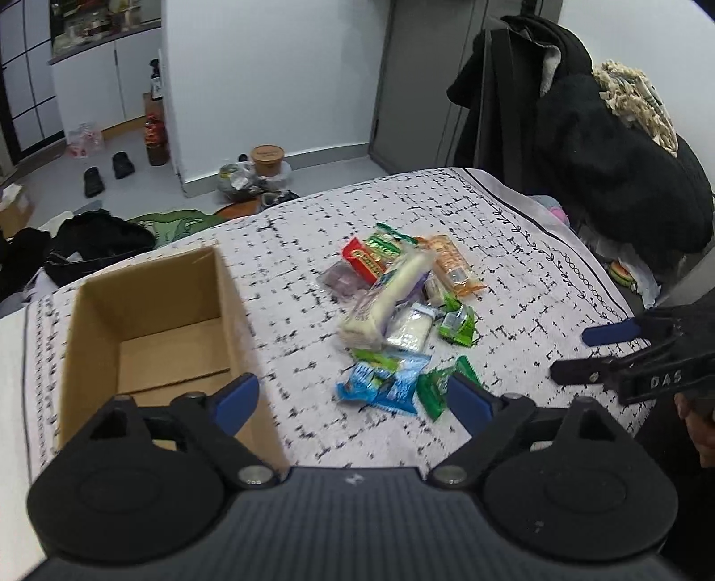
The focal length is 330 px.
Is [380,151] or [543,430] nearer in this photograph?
[543,430]

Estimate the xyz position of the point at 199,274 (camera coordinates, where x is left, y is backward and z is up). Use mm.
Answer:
(149, -298, 23)

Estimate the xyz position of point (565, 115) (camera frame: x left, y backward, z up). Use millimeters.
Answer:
(-369, -428, 319)

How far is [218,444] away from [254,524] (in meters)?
0.028

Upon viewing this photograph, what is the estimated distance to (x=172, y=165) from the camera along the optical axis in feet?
4.637

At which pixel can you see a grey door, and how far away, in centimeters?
(419, 66), 110.5 centimeters

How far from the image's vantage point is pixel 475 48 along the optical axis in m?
0.609

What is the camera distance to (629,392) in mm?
139

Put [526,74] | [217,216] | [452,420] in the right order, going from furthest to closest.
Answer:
[217,216] > [526,74] > [452,420]

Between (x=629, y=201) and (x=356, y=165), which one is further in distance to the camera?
(x=356, y=165)

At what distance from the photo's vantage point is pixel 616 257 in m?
0.493

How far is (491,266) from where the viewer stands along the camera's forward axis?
0.419 meters

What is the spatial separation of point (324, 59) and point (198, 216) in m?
0.835

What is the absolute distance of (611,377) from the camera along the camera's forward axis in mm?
152

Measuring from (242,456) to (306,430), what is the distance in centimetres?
23.4

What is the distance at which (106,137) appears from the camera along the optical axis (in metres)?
1.636

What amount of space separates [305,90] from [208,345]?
4.215 feet

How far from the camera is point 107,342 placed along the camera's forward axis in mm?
281
